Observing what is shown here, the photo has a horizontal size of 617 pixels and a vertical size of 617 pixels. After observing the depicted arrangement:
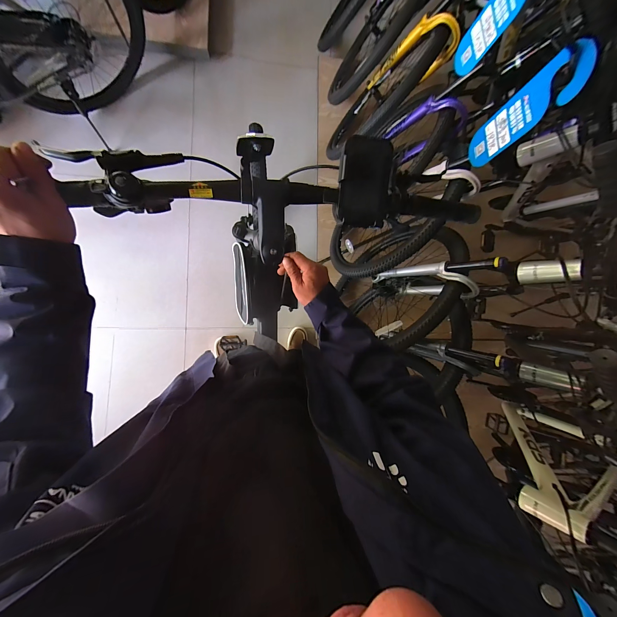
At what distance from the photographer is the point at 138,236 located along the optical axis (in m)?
1.34

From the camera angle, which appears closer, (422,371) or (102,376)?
(422,371)

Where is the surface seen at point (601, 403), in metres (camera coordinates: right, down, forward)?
(0.476, 0.155, 0.425)

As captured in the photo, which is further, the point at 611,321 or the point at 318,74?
the point at 318,74

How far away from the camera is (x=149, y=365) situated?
4.438ft

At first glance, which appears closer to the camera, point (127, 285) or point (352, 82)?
point (352, 82)

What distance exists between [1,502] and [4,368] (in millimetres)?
142

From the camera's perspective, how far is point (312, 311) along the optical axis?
0.51 m

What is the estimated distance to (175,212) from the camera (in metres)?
1.35

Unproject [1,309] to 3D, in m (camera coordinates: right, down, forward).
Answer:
(-0.348, 0.001, 0.297)

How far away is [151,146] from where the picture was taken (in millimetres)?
1320

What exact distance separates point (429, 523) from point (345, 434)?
13.3 centimetres

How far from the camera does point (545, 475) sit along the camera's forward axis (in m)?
0.71

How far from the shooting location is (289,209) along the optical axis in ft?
4.70

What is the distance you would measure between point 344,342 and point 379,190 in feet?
0.84

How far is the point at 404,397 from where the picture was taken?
391 mm

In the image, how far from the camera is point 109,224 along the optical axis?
127.8 centimetres

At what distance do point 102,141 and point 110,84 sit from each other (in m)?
0.26

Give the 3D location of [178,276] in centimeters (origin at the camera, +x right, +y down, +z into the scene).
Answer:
(-68.5, -16.9, 138.4)

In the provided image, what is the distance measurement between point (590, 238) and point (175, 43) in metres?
1.78

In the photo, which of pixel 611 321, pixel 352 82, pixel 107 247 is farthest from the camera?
pixel 107 247

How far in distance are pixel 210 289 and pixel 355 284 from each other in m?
0.78

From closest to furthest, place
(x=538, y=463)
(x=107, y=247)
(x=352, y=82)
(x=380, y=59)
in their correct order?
1. (x=538, y=463)
2. (x=380, y=59)
3. (x=352, y=82)
4. (x=107, y=247)
